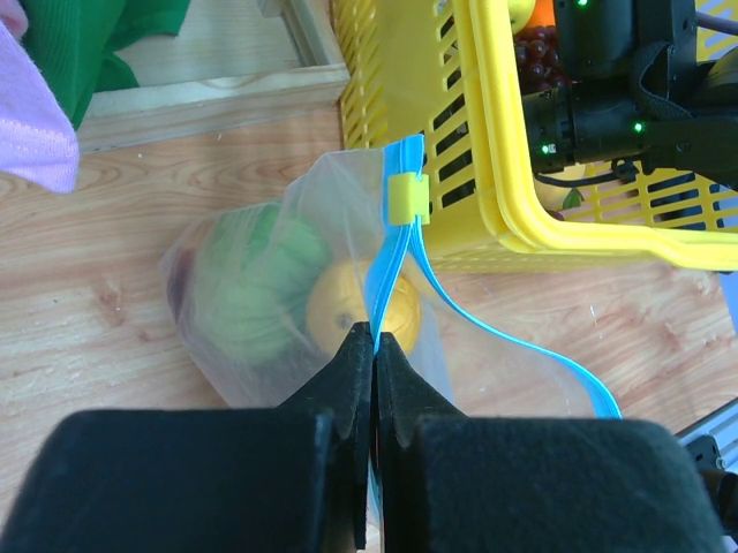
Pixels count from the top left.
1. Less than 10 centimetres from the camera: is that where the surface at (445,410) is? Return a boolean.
true
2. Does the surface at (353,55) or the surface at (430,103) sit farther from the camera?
the surface at (353,55)
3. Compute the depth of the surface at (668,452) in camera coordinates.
3.3 centimetres
